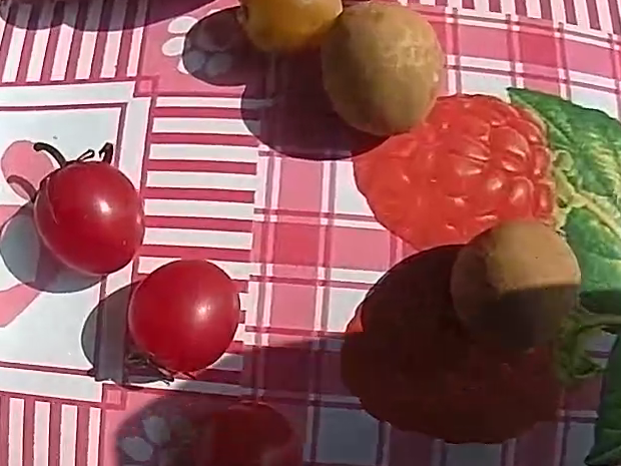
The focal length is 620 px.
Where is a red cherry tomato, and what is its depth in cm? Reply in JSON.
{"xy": [185, 314], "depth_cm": 11.5}
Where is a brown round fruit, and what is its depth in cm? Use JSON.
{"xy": [381, 51], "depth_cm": 10.7}
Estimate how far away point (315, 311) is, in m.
0.13
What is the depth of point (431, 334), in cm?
12.7
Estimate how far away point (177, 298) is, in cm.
11.5
